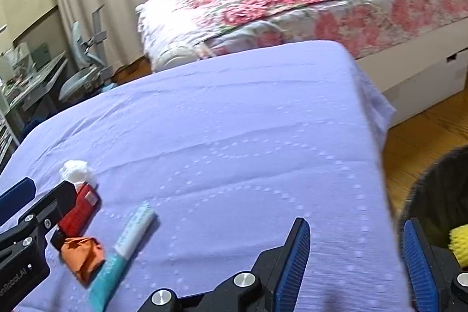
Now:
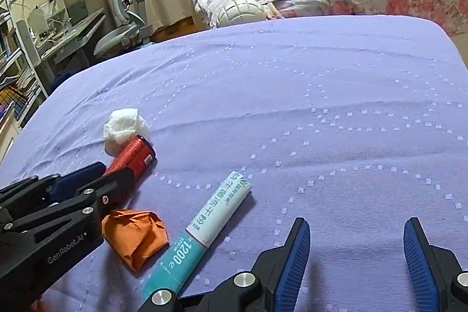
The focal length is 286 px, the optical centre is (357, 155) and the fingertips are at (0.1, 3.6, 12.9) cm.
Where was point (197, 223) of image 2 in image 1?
[120, 242]
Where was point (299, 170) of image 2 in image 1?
[191, 195]
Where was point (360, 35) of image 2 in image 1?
[263, 67]
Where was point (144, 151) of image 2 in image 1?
[88, 191]
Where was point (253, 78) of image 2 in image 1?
[171, 121]
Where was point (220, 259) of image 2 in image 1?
[137, 268]
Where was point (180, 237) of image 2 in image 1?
[110, 254]
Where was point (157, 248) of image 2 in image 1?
[97, 264]
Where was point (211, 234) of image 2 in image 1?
[129, 249]
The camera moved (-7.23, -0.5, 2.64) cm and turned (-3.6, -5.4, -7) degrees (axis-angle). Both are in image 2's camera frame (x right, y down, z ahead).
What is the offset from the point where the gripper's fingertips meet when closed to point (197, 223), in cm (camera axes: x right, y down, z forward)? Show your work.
In image 1: (120, 242)
Lens distortion: too large to triangulate
Estimated depth ≈ 13.4 cm
Right of the camera ≈ -8.7 cm
Down from the camera ≈ 3.7 cm
Offset = (right, down, depth) − fingertips = (-8.7, 3.7, 13.4) − (0.1, 3.6, 12.9) = (-8.8, 0.1, 0.5) cm
Between the fingers? no
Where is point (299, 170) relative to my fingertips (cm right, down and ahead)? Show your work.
In image 1: (191, 195)
Lens distortion: too large to triangulate
Estimated depth ≈ 16.9 cm
Right of the camera = (x − centre x) × depth ÷ focal length = (299 − 357) × 16.9 ÷ 286 = -3.4 cm
Down from the camera = (y − centre y) × depth ÷ focal length = (170 − 155) × 16.9 ÷ 286 = 0.9 cm
Offset = (right, down, depth) − fingertips = (-3.4, 0.9, 16.9) − (0.1, 3.6, 12.9) = (-3.5, -2.7, 4.0) cm
Between the fingers? no
